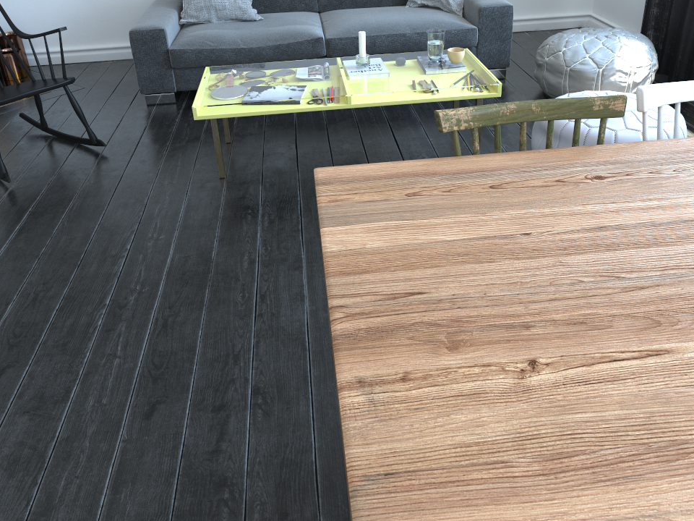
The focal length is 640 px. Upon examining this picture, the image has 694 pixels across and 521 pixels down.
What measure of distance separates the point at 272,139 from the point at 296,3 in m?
1.47

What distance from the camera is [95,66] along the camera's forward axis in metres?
4.73

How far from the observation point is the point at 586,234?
3.91ft

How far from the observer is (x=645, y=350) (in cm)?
93

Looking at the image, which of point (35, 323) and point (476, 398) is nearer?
point (476, 398)

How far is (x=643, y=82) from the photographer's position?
347 cm

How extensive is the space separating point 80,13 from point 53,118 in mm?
1303

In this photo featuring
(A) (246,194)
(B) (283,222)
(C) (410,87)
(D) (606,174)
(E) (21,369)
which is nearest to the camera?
(D) (606,174)

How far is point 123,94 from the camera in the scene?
4.15 meters

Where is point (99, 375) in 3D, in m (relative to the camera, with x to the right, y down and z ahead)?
(-0.75, 0.34, 1.97)

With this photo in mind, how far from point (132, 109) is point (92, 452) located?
268 centimetres

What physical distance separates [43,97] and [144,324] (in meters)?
2.75

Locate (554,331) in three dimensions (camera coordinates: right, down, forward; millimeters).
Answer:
(313, 105, 979)

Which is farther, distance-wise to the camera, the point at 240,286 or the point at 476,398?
the point at 240,286

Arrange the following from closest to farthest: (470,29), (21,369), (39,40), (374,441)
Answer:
(374,441), (21,369), (470,29), (39,40)

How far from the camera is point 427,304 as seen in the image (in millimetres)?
1046

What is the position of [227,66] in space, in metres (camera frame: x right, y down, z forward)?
(-2.38, -3.83, 12.30)

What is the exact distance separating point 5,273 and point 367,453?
2.13 m

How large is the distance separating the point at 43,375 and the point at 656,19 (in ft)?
12.8

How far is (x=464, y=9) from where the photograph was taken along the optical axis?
4110mm

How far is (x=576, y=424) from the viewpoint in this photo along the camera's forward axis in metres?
0.83

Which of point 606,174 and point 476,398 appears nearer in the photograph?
point 476,398

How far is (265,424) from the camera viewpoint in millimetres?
1793
